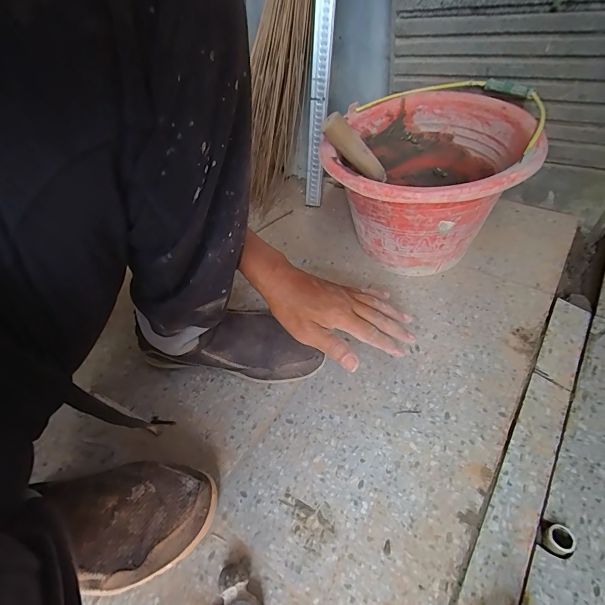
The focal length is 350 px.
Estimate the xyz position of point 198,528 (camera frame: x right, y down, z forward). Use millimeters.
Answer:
(-104, 226, 348)

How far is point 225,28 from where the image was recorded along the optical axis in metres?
0.190

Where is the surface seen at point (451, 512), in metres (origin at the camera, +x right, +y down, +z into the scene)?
(0.153, 0.215, 0.357)

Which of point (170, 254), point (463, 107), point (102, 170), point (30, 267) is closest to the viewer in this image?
point (102, 170)

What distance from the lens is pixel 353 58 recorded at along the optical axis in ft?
2.443

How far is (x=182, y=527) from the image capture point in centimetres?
34.3

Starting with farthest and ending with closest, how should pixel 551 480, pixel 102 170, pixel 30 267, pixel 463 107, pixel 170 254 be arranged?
1. pixel 463 107
2. pixel 551 480
3. pixel 170 254
4. pixel 30 267
5. pixel 102 170

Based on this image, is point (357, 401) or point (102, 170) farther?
point (357, 401)

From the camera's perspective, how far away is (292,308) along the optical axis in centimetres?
38.6

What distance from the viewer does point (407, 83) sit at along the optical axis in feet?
2.015

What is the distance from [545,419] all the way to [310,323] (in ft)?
0.993

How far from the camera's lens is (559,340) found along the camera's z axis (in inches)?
18.79

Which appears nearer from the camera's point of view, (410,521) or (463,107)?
(410,521)

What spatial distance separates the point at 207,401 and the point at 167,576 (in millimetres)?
185

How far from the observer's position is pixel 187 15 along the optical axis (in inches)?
6.60

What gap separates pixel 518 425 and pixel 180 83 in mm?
465

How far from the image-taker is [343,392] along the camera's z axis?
0.454 m

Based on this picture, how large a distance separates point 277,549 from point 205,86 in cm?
40.5

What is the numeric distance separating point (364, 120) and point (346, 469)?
0.505 m

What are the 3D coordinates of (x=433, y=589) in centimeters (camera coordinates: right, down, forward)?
(12.0, 26.4, 32.1)

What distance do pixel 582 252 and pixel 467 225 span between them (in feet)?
1.066

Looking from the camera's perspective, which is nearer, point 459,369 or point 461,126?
point 459,369

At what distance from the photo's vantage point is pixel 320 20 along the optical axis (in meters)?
0.525
